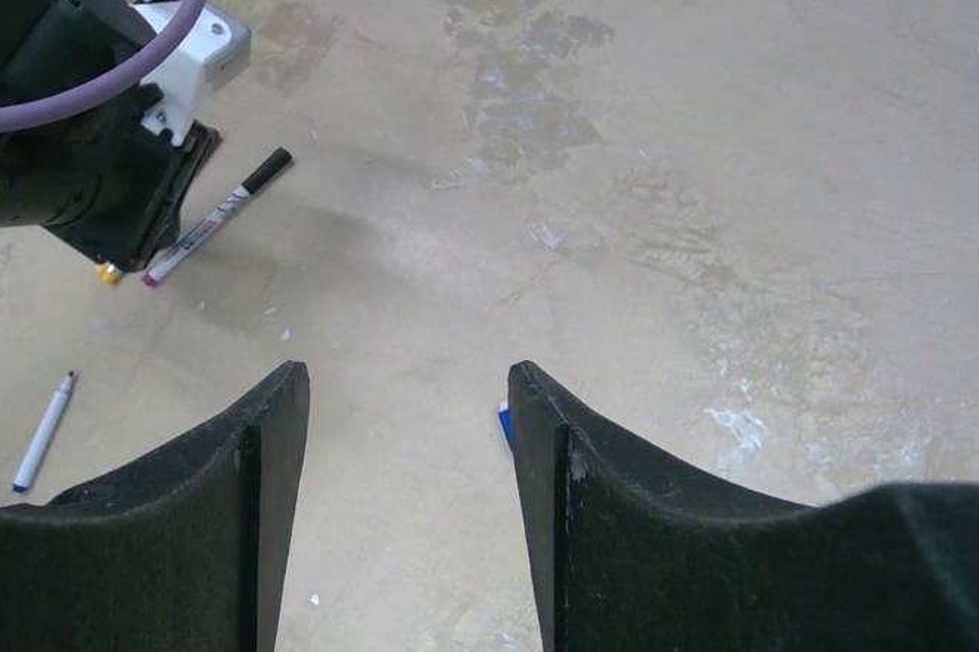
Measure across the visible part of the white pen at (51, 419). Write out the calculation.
Actual span ~ 8.6 cm
Edge pixels: (18, 491), (73, 372)
Span in the image = sqrt((73 - 18)**2 + (491 - 372)**2) = 131 px
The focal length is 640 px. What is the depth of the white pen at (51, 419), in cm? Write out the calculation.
Distance from the camera = focal length * actual span / span in the image = 640 * 8.6 / 131 = 42.0 cm
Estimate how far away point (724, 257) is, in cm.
37.7
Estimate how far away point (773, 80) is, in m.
0.408
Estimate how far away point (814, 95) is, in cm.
39.8
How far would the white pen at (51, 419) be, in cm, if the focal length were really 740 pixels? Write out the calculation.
Distance from the camera = focal length * actual span / span in the image = 740 * 8.6 / 131 = 48.6 cm
